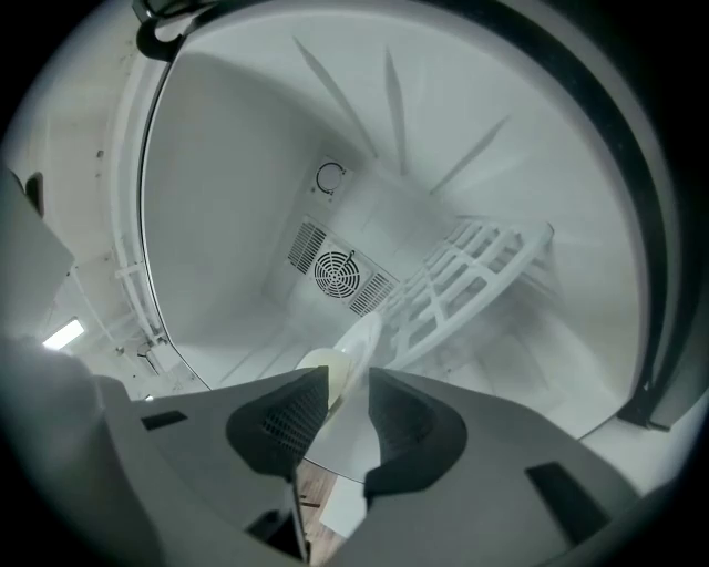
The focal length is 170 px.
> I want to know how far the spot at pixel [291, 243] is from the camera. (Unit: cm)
28.2 centimetres
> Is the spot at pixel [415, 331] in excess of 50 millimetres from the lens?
Yes
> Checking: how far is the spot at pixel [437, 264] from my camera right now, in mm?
151 millimetres
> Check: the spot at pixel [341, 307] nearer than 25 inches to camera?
Yes
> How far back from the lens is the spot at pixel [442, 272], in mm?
127 millimetres
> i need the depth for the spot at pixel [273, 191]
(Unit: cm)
20.1 centimetres
